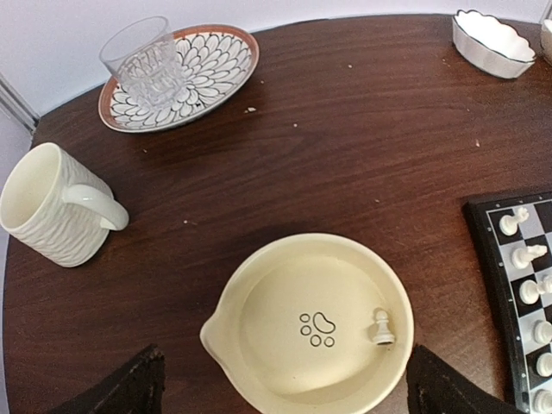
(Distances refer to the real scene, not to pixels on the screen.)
How far is the spot at pixel (x=316, y=361) to the spot at pixel (x=404, y=400)? No need to be exact.
=> 3 inches
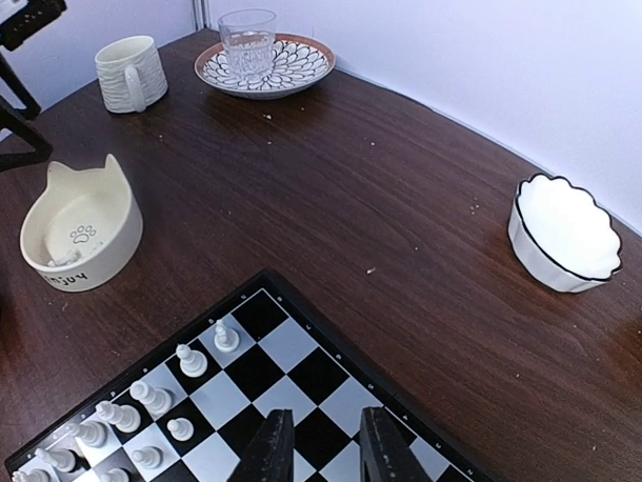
How far is the spot at pixel (x=421, y=87) to the spot at pixel (x=393, y=337)? No need to be exact.
=> 15 inches
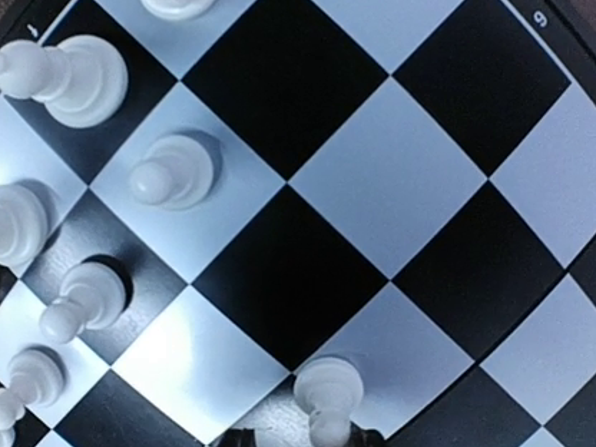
How far is the spot at pixel (x=391, y=291) to the spot at pixel (x=30, y=23)? No need to be exact.
=> 4 inches
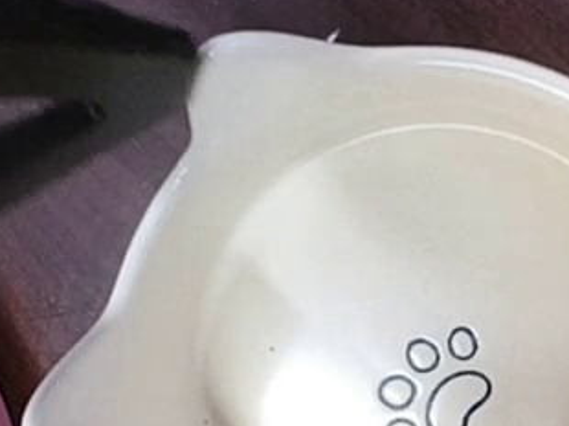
How far is the spot at pixel (x=413, y=41) to the spot at pixel (x=485, y=234)? No need to be exact.
=> 2 inches
